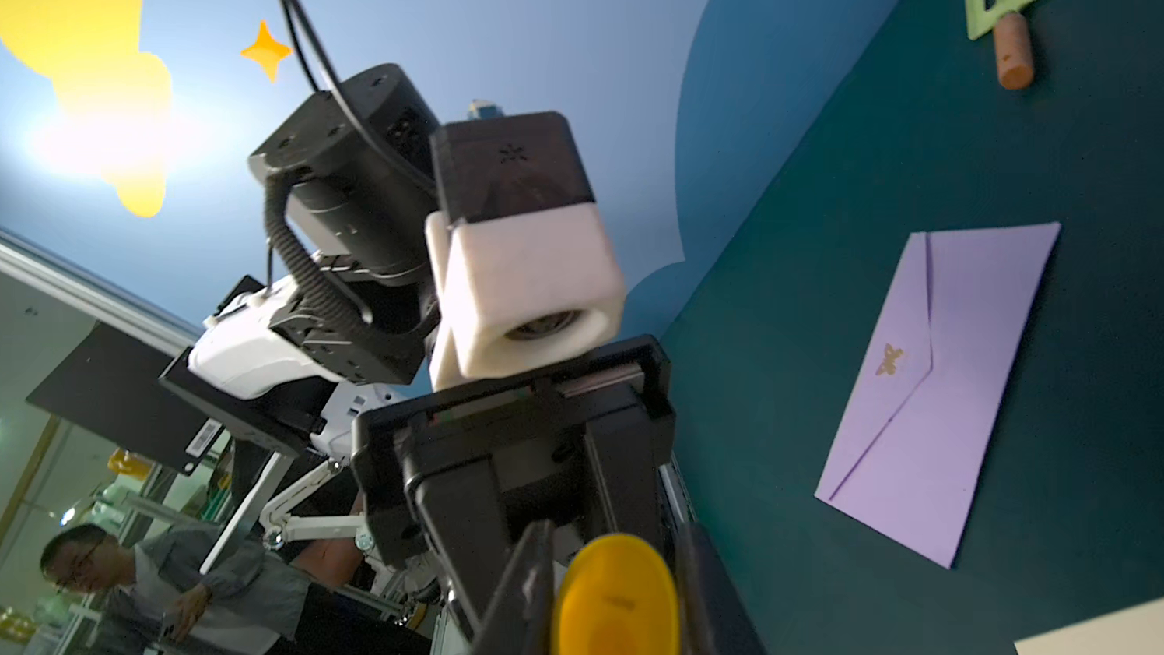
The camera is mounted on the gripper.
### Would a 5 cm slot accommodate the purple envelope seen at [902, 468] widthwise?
Nope.

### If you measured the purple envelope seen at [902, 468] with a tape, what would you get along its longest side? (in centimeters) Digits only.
22.1

